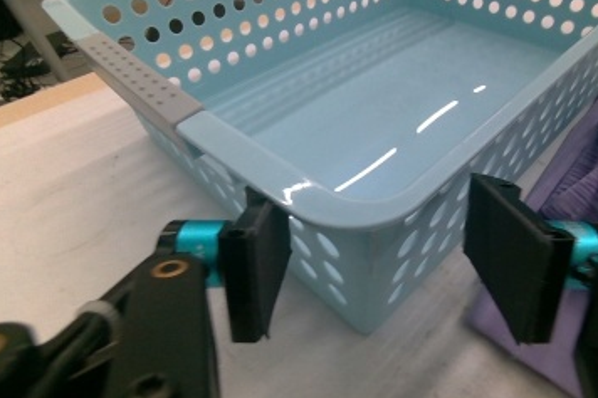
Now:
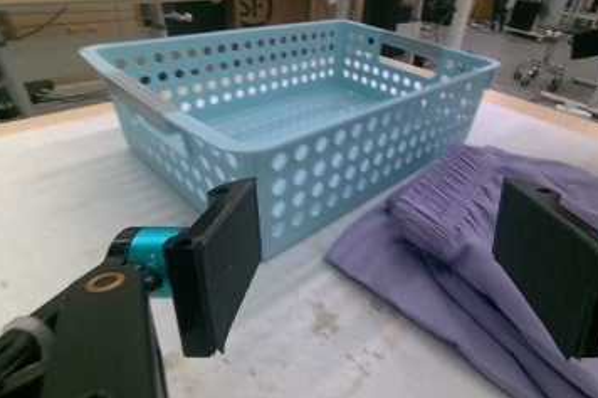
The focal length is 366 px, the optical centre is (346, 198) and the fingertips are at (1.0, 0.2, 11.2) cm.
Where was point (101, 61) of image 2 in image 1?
[73, 16]
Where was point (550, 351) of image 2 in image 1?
out of view
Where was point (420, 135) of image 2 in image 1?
[581, 86]
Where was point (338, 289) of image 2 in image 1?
[502, 384]
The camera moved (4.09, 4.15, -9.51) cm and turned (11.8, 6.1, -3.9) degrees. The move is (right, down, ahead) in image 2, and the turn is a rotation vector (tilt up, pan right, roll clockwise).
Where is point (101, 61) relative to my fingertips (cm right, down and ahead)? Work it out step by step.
In image 1: (73, 16)
Lens distortion: small
With the camera's turn undone = (73, 16) rotated by (-11.8, -6.1, 3.9) degrees = (45, 73)
Parallax in x = 45 - 101 = -56 px
Pixels from centre = 45 - 346 = -301 px
Depth = (focal length * move right - pixels from centre * move ahead) / parallax = (366 * 4.09 - (-301) * (-9.51)) / (-56) = (1496.94 - 2862.51) / (-56) = -1365.57 / (-56) = 24.4 cm
Right of the camera ~ -16.5 cm
Down from the camera ~ -9.2 cm
Offset = (right, down, depth) - fingertips = (-16.5, -9.2, 24.4) - (1.0, 0.2, 11.2) = (-17.5, -9.4, 13.2) cm
Between the fingers? no
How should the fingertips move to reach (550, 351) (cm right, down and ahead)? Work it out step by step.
In image 1: out of view, so can't triangulate
Depth ~ 16.5 cm
Right of the camera = (x - centre x) * depth / focal length = (550 - 346) * 16.5 / 366 = 9.2 cm
Down from the camera = (y - centre y) * depth / focal length = (351 - 198) * 16.5 / 366 = 6.9 cm
Offset = (right, down, depth) - fingertips = (9.2, 6.9, 16.5) - (1.0, 0.2, 11.2) = (8.2, 6.7, 5.3) cm
Between the fingers? no
